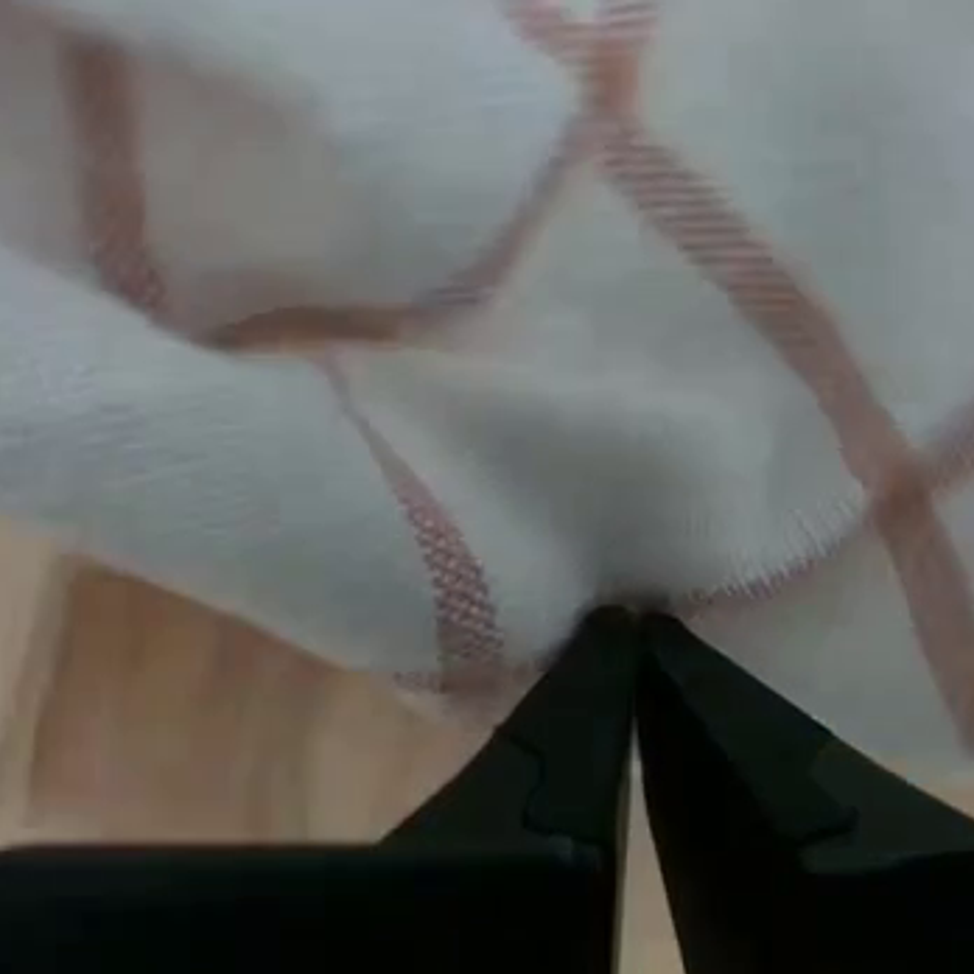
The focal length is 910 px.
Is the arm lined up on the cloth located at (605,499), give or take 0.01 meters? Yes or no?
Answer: No
